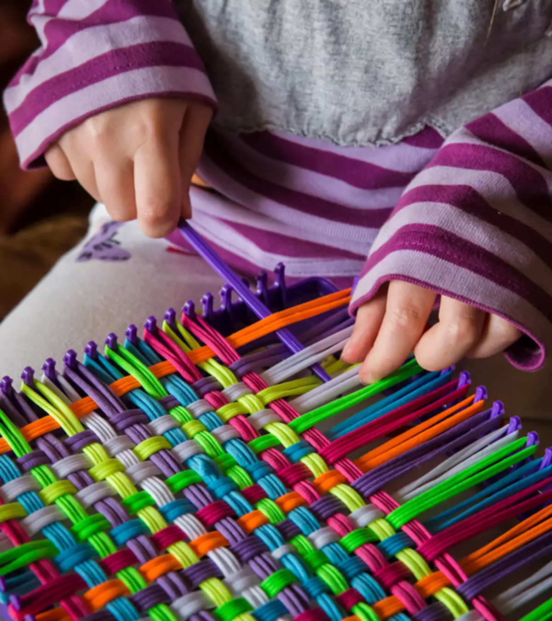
From the lime green loop at (461, 482), how far is the purple plastic hook tool at (243, 290)? Tell me briefly. approx 5.4 inches
Distance of the purple plastic hook tool from the lens? Tell me briefly. 18.9 inches.
Distance of the white loop at (42, 519) from the lens? Tell me briefly. The white loop at (42, 519) sits about 15.1 inches away.
Check whether the distance from the camera to the sleeve cuff at (459, 290) exceeds 7.6 inches. yep
Who's farther from the camera here, the orange loop at (105, 594) or pixel (205, 205)? Tell me briefly. Pixel (205, 205), by depth.
Need depth of pixel (292, 12) from the camera. Tell me briefly. Somewhere near 20.0 inches.
Pixel (546, 279) or the blue loop at (74, 556), farther from camera? Tell me briefly. Looks like pixel (546, 279).
